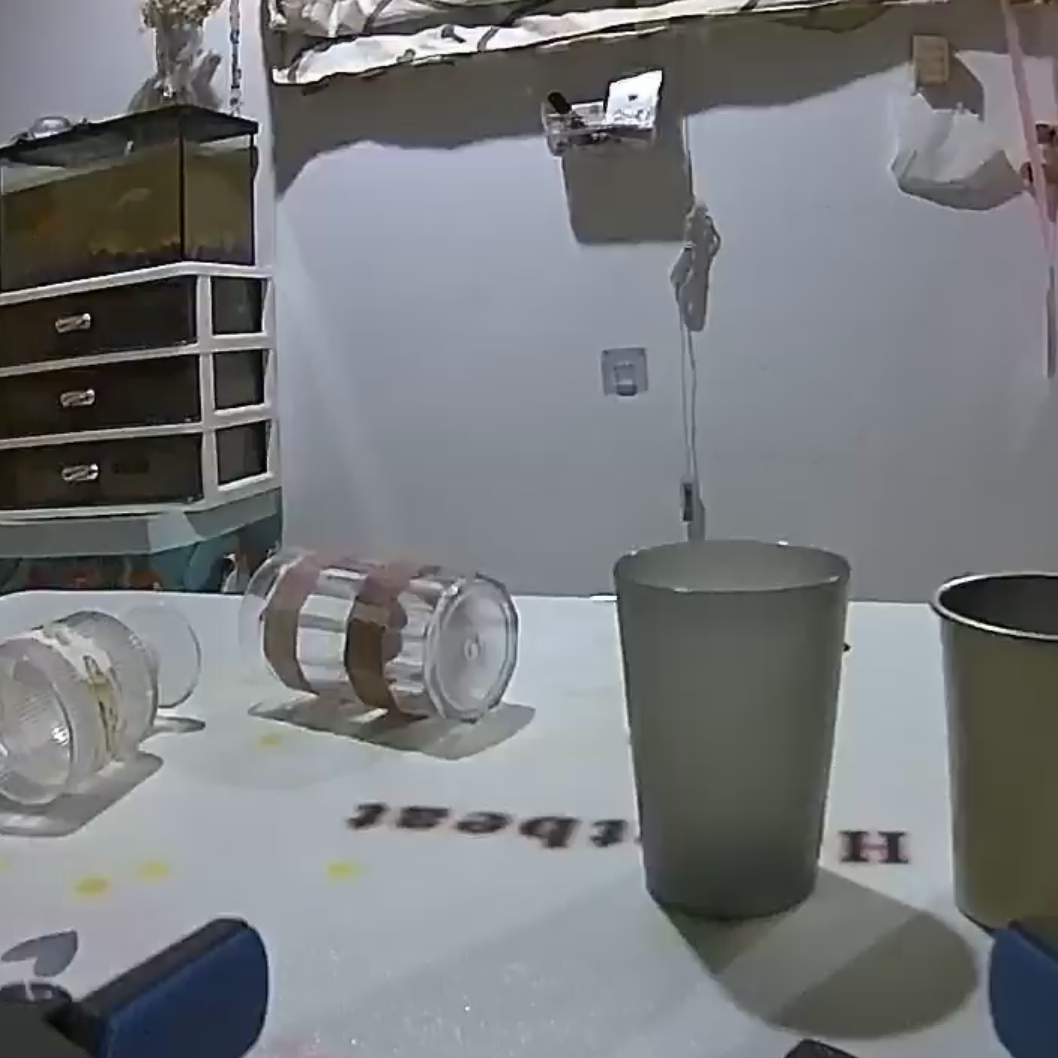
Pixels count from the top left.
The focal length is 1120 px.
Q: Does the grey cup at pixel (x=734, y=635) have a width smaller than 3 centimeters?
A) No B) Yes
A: A
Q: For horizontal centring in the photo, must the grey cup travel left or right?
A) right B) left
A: B
